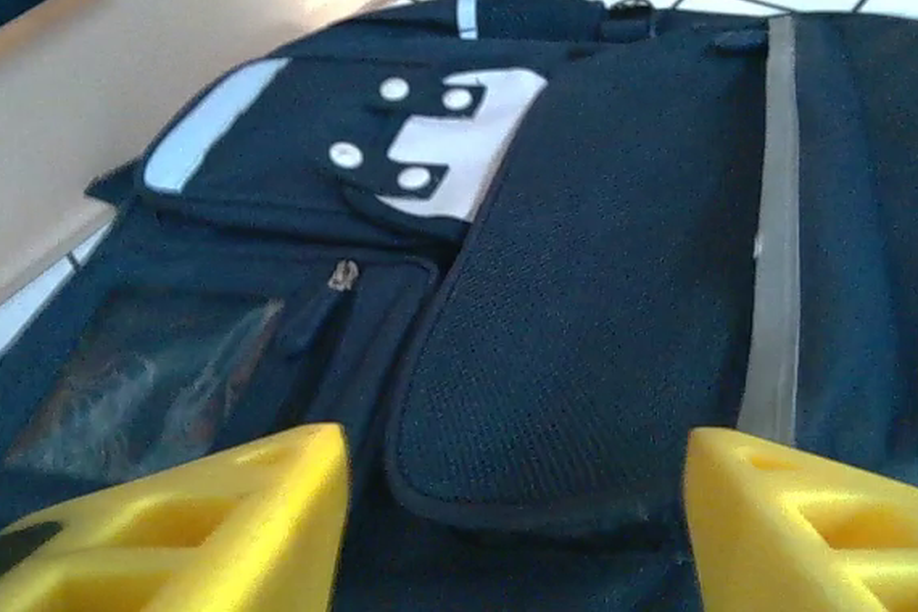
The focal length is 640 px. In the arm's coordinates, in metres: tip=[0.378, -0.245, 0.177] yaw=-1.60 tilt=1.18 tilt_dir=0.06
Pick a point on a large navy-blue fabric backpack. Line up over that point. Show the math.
Large navy-blue fabric backpack: at (524, 237)
Spot straight below the gripper: (584, 583)
Gap right in the picture ≈ -0.013 m
Gap up in the picture ≈ 0.115 m
Picture right, in the arm's axes = (cos(yaw), sin(yaw)) = (cos(-1.60), sin(-1.60)) = (-0.029, -1.000)
Picture up, in the arm's axes = (-sin(yaw), cos(yaw)) = (1.000, -0.029)
Move = gap right · picture right + gap up · picture up = -0.013 · (-0.029, -1.000) + 0.115 · (1.000, -0.029) = (0.115, 0.010) m
Target = tip + move = (0.378, -0.245) + (0.115, 0.010) = (0.493, -0.235) m
Length of the move = √(0.115² + 0.010²) = 0.115 m
Lined up before the move (within 0.02 m)? 0.115 ≥ 0.02, so no
